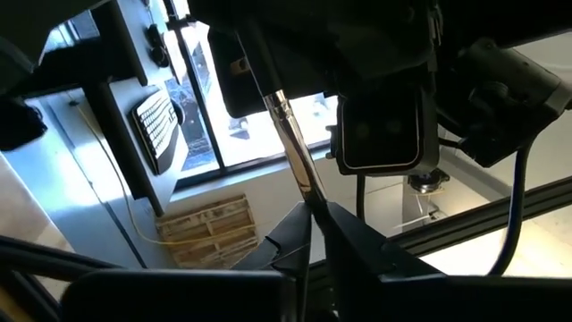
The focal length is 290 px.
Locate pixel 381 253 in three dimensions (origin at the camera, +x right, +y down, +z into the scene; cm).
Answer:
(2.1, 2.1, 6.6)

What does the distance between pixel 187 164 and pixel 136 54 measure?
2.780m

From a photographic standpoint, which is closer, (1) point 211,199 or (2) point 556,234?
(2) point 556,234

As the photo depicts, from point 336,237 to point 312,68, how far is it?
78 mm

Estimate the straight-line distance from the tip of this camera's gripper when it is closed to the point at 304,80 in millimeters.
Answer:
63

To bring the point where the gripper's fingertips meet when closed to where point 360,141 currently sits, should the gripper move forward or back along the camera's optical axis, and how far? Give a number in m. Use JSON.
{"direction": "forward", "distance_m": 0.052}

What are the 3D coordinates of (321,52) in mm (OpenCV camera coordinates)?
(14, -48, 124)

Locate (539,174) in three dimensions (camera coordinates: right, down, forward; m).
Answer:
(1.669, 0.072, 1.906)

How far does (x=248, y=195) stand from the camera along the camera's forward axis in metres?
3.251

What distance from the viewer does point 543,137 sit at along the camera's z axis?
1849 mm

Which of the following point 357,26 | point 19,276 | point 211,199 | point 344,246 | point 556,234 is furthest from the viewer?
point 211,199

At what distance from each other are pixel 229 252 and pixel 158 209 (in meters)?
2.906

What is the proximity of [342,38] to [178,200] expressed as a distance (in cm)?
328.8

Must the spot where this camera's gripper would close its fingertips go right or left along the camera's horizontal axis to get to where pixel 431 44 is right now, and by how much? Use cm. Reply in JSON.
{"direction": "right", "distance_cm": 4.4}

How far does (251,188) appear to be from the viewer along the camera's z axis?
3.228 meters

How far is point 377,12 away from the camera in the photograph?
10.2 centimetres

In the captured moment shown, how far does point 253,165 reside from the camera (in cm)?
336.2

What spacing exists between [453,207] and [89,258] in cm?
313.6

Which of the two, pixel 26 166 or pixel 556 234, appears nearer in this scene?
pixel 26 166

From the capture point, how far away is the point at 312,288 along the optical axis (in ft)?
1.221

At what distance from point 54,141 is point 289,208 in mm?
2267

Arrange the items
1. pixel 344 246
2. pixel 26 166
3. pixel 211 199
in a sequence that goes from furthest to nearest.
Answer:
pixel 211 199 > pixel 26 166 > pixel 344 246

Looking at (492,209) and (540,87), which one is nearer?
(540,87)

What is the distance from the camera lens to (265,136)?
10.902 feet

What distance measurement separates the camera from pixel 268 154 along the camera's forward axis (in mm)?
3387

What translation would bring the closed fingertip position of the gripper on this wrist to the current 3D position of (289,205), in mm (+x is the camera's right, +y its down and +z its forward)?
(-5, 459, 3254)

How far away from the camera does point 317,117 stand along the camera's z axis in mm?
3245
